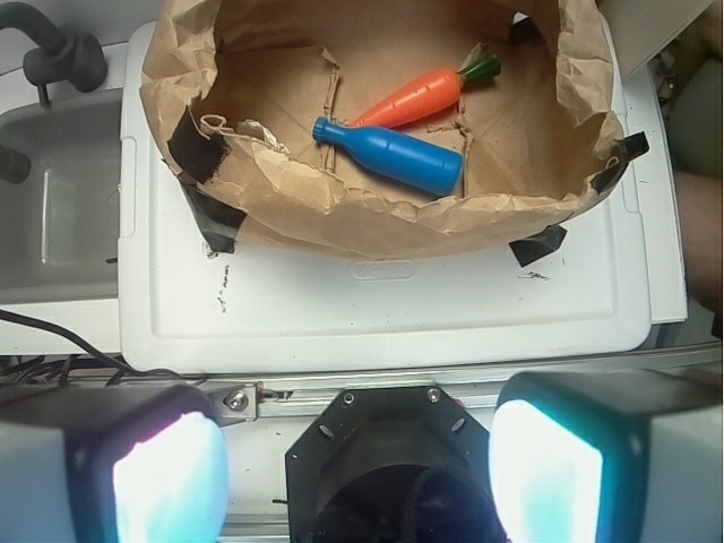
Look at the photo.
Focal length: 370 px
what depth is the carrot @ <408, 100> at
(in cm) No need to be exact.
27 cm
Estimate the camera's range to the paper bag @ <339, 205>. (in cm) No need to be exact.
16 cm
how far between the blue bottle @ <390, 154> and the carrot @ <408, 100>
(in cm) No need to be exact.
5 cm
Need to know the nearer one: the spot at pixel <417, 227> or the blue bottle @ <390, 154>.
The spot at pixel <417, 227>
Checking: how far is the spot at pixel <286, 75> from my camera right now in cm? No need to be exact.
29 cm
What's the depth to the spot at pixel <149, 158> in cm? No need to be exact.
30 cm
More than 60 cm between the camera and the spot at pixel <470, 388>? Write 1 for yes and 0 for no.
0
